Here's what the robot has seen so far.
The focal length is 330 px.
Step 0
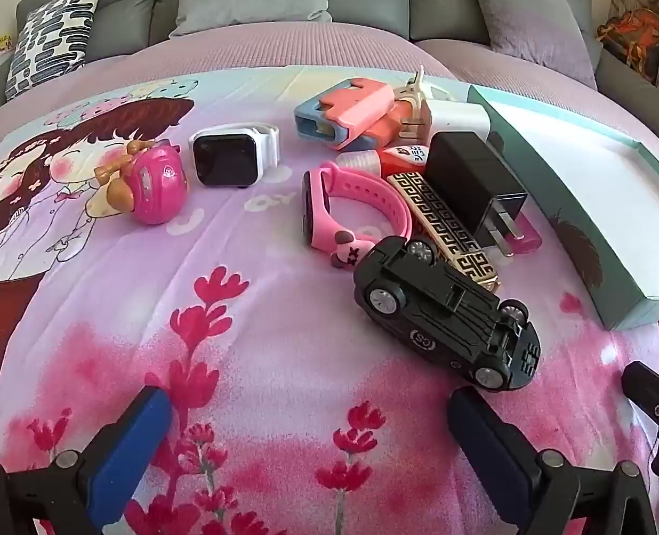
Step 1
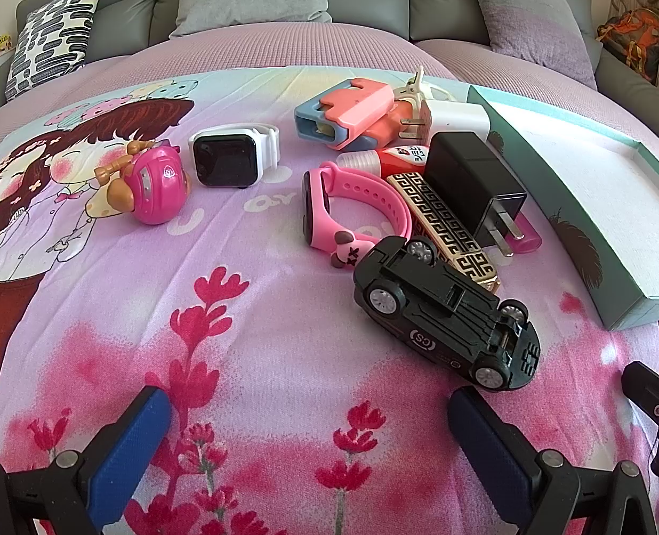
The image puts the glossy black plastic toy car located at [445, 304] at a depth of 10 centimeters.
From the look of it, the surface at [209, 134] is 16 centimeters from the camera.
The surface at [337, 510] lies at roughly 8 centimeters from the camera.
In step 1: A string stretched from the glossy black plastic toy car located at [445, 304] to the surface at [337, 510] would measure 7 centimeters.
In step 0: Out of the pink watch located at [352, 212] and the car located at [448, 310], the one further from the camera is the pink watch.
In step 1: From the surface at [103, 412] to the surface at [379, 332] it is 11 centimeters.
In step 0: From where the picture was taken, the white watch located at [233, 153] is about 17 centimeters away.
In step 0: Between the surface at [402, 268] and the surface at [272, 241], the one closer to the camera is the surface at [402, 268].
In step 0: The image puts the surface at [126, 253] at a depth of 14 centimeters.
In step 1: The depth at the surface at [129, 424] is 7 centimeters.
